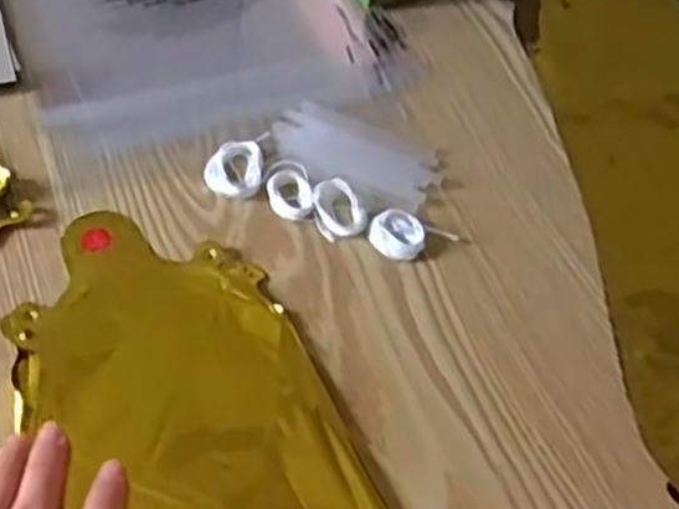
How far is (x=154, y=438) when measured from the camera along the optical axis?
15.94 inches

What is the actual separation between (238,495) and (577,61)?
347mm

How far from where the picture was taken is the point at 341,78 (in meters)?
0.56

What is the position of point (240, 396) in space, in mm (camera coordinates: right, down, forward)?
(-45, 63, 417)

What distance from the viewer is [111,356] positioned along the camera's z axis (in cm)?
42.6

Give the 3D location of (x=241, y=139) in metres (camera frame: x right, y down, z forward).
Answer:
(-0.055, -0.063, 0.516)

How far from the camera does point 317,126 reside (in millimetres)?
529

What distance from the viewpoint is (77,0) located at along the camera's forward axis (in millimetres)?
575

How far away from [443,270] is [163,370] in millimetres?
152

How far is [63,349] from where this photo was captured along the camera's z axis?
0.42 metres

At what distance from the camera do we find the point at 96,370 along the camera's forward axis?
16.58 inches

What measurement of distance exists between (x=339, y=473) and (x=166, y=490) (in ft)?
0.24

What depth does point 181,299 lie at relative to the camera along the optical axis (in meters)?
0.44

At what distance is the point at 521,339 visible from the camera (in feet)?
1.52

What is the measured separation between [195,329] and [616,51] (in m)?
0.32

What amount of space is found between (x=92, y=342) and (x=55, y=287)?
3.7 cm

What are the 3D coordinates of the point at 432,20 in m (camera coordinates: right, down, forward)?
(0.057, -0.148, 0.605)
